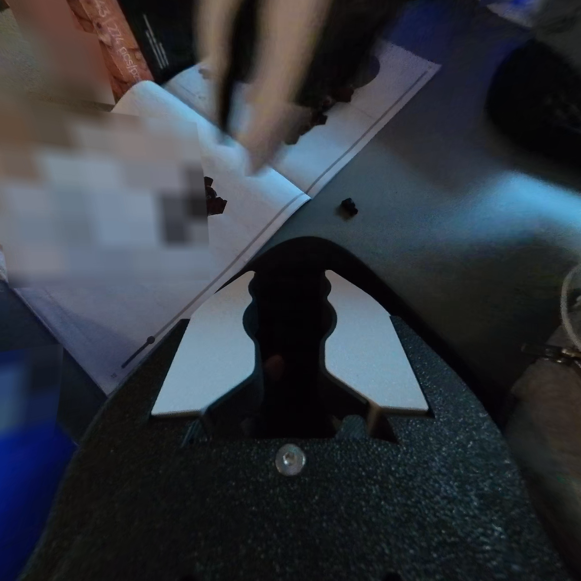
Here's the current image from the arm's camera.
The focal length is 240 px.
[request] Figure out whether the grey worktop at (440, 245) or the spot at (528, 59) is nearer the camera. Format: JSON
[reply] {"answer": "grey worktop at (440, 245)"}
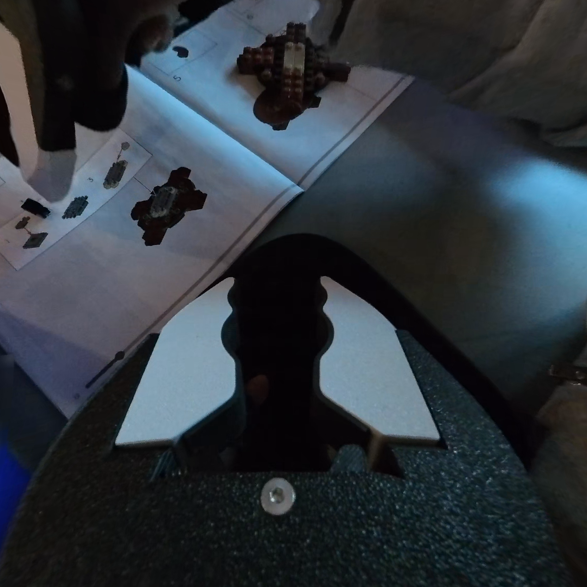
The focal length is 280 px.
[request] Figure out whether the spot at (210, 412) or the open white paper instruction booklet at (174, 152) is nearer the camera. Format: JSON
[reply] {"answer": "spot at (210, 412)"}
